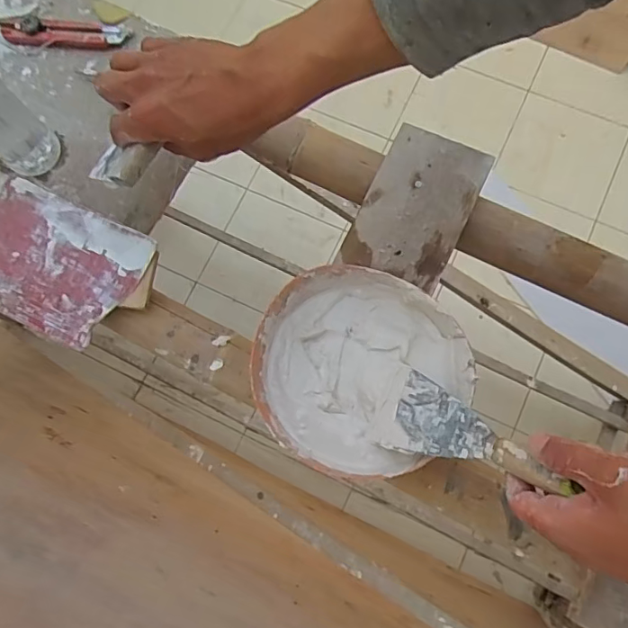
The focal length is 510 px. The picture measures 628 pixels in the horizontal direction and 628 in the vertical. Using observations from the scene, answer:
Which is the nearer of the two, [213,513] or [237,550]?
[237,550]

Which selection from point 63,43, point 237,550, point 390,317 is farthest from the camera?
point 237,550

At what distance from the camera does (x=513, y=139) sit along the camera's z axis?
1826 mm

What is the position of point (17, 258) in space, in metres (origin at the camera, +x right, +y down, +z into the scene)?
(-0.289, -0.054, 0.505)

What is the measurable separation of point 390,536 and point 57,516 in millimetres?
886

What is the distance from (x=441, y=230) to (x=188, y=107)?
0.259 meters

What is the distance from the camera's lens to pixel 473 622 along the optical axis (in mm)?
1227

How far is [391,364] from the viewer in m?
0.460

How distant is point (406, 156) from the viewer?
519 mm

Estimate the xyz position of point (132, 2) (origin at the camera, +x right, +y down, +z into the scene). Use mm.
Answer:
(-746, -1283, 2142)

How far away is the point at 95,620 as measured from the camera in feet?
2.182

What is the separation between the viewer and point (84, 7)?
0.582 meters

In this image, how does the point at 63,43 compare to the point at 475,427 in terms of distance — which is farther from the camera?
the point at 63,43

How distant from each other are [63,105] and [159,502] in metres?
0.797

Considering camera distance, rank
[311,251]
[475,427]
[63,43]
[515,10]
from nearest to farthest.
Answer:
1. [515,10]
2. [475,427]
3. [63,43]
4. [311,251]

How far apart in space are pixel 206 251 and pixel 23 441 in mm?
843

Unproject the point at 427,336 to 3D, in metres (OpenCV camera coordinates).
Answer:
(0.103, 0.021, 0.464)

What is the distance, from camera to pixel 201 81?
0.357 metres

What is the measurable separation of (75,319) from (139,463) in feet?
2.645

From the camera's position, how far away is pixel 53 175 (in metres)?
0.543

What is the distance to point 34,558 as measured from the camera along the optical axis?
0.738 metres

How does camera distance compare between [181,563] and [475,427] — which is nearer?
[475,427]

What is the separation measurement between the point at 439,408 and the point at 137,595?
604mm
